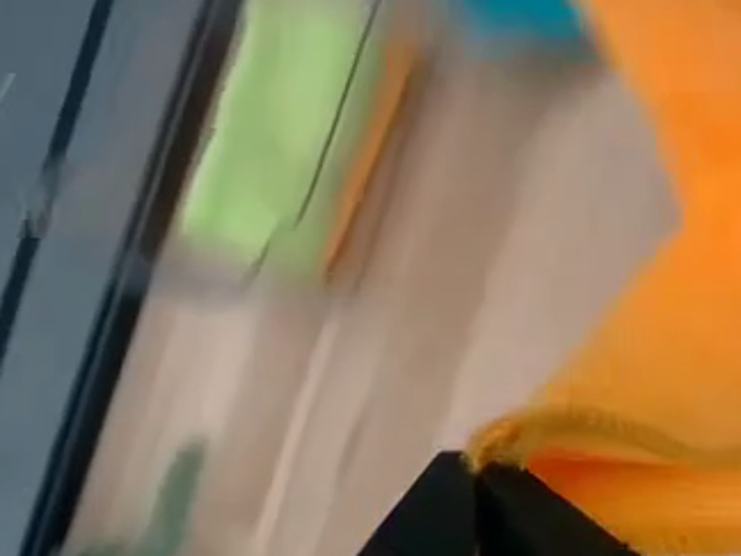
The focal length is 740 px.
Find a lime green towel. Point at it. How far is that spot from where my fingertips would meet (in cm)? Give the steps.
Where the fingertips would meet: pixel (475, 493), depth ~ 11.0 cm
Lime green towel: pixel (280, 104), depth ~ 40.8 cm
Ahead = object depth - fingertip depth = 40.8 - 11.0 = 29.8 cm
Right of the fingertips ~ -8.0 cm
Down from the fingertips ~ -16.2 cm
Total distance = sqrt(ahead**2 + right**2 + down**2) = sqrt(29.8**2 + (-8.0)**2 + (-16.2)**2) = 34.8 cm
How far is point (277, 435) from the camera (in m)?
0.46
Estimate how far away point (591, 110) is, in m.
0.40
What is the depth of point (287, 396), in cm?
45.5
